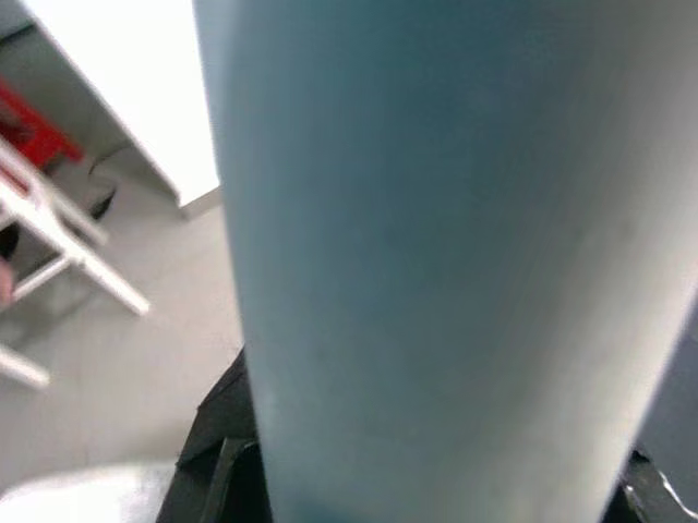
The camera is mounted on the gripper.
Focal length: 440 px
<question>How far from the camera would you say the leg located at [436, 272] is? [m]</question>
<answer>Maybe 0.051 meters.</answer>
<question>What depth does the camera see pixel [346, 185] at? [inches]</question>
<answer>It's roughly 2.0 inches from the lens.</answer>
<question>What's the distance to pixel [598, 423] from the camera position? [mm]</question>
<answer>60 millimeters, roughly.</answer>
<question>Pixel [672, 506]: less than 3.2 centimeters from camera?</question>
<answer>no</answer>
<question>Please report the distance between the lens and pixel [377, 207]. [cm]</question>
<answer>It's roughly 5.0 centimeters from the lens.</answer>
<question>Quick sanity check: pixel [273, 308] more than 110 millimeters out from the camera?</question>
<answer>no</answer>
